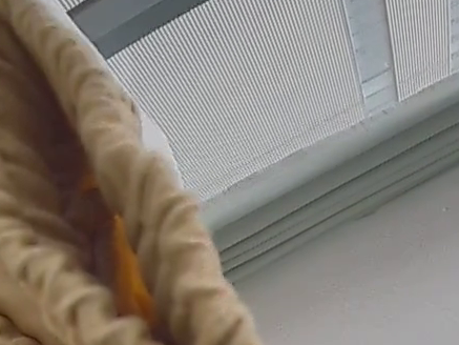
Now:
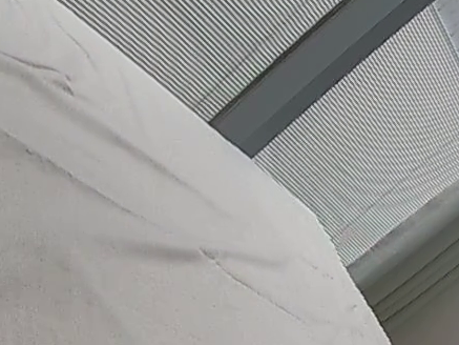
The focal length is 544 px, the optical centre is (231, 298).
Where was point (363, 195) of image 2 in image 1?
[218, 133]
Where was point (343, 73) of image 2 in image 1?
out of view
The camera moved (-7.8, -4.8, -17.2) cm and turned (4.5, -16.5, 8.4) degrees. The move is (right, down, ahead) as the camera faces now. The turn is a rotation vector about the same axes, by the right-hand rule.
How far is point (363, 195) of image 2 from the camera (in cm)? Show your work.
Same point in image 1: (218, 133)
Lens distortion: small
Without the rotation = (218, 133) rotated by (-4.5, 16.5, -8.4) degrees = (355, 167)
Shift in y = 167 − 195 = -28 px
Pixels from centre = 167 − 298 = -131 px
Depth = (focal length × move down − pixels from centre × move ahead) ÷ shift = (544 × (-4.8) − (-131) × (-17.2)) ÷ (-28) = (-2611.2 − 2253.2) ÷ (-28) = -4864.4 ÷ (-28) = 173.7 cm
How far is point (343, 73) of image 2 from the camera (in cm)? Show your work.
Same point in image 1: out of view, so can't triangulate
Depth ≈ 134.2 cm
